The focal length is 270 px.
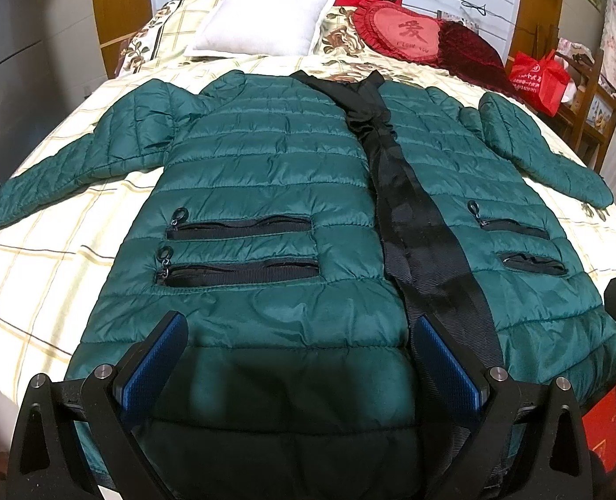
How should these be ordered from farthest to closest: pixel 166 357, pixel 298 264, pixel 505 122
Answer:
1. pixel 505 122
2. pixel 298 264
3. pixel 166 357

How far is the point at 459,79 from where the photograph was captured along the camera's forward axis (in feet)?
2.56

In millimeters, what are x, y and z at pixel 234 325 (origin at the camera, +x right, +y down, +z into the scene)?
(-39, 40, 137)

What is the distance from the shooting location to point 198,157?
0.786ft

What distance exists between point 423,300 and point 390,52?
1.10m

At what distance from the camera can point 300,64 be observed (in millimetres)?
555

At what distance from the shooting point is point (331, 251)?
169 millimetres

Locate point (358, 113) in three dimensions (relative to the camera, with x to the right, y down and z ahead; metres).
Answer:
(0.065, -0.172, 0.309)

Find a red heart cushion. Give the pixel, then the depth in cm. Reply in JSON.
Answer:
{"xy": [405, 34], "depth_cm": 78.6}

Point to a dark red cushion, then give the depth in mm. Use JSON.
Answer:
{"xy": [467, 47], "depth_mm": 808}

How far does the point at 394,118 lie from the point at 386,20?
89.9 cm

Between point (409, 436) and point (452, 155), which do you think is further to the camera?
point (452, 155)

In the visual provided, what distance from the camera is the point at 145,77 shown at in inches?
19.79

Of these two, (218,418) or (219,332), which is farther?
(219,332)

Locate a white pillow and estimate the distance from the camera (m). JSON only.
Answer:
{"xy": [260, 21], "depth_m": 0.584}

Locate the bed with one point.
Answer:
[40,263]

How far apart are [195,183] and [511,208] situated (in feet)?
1.02

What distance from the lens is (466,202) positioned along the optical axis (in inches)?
8.58

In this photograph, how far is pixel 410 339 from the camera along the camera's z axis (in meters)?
0.14

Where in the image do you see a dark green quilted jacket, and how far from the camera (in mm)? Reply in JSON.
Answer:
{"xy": [260, 184], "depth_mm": 218}

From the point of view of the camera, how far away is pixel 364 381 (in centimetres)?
12.1

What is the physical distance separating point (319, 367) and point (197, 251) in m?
0.11

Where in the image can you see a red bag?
(537, 78)
